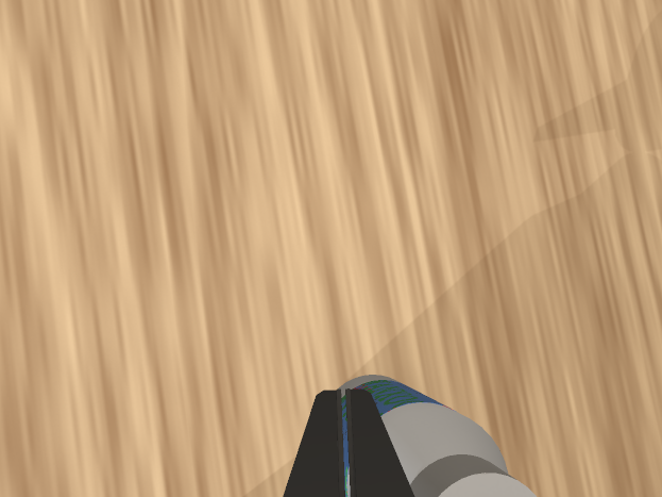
How far off is the bottle at (438, 449) from whoever took this picture?
Answer: 12 centimetres
Along the viewing direction, how far away is point (372, 132)?
Answer: 21 centimetres
How far is point (628, 411) to the bottle at (438, 449)?
Answer: 14 centimetres
Tell me how far into the scene point (580, 125) sits, measured from the camera.
Answer: 23 centimetres
What margin of depth does point (595, 5) have over point (301, 262)?
Answer: 4 centimetres
What's the depth of point (454, 330) in this frame?
Answer: 21 centimetres
How far into the scene is point (628, 411), counting from the camera?
Answer: 22 centimetres
